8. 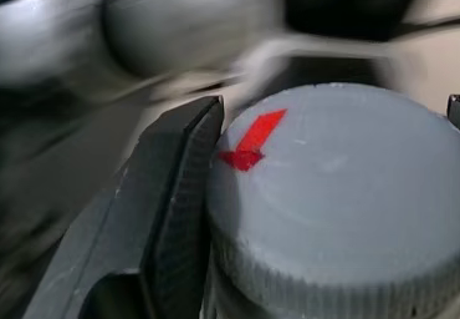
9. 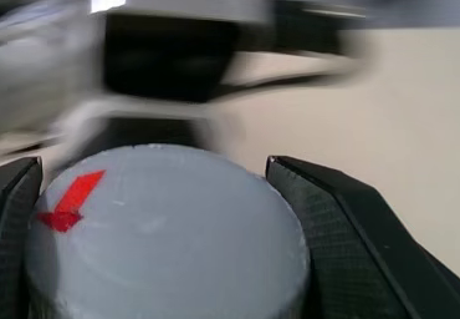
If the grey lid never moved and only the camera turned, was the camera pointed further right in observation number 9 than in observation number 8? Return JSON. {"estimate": "yes"}
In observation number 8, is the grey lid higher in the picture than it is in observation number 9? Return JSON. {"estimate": "yes"}
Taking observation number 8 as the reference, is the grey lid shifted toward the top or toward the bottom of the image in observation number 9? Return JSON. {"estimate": "toward the bottom"}
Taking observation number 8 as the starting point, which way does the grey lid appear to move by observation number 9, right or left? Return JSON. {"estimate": "left"}
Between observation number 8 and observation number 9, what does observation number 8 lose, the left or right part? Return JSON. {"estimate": "right"}
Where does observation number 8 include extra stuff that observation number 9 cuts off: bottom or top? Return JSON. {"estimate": "bottom"}
